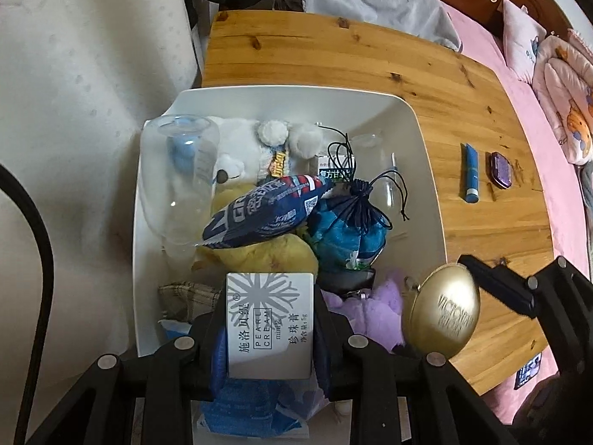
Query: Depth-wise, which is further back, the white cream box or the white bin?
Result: The white bin
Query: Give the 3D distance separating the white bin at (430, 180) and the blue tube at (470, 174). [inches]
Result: 7.0 inches
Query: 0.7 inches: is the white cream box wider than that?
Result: Yes
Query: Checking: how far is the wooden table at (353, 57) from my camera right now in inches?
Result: 12.4 inches
